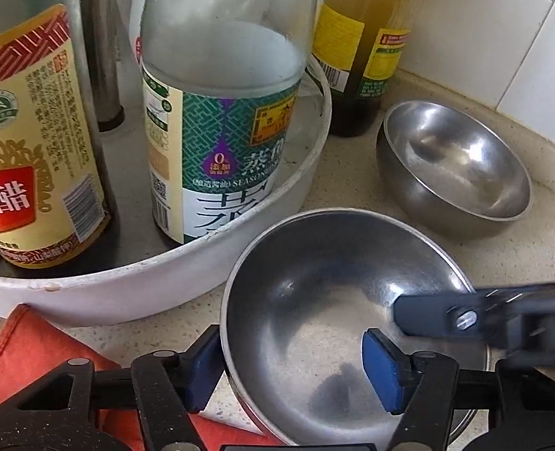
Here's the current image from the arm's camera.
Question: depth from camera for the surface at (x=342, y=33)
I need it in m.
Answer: 0.248 meters

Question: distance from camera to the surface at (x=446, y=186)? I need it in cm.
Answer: 26.4 centimeters

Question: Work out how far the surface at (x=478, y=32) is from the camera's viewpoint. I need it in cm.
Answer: 27.9 centimeters

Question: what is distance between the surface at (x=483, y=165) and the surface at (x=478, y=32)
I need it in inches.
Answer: 4.8 inches

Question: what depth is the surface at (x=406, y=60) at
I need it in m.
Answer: 0.327 meters

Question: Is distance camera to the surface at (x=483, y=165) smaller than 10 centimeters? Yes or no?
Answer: No

